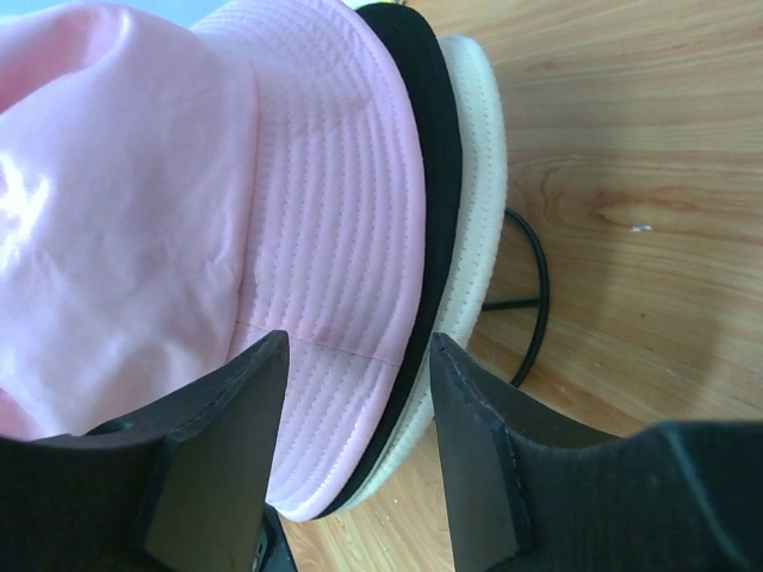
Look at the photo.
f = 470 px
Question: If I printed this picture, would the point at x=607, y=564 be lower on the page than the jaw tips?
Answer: yep

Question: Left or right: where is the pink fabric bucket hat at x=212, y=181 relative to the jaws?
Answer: left

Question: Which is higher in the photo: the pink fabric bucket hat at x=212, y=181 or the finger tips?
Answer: the pink fabric bucket hat at x=212, y=181

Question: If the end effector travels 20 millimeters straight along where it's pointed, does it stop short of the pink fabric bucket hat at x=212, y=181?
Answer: yep

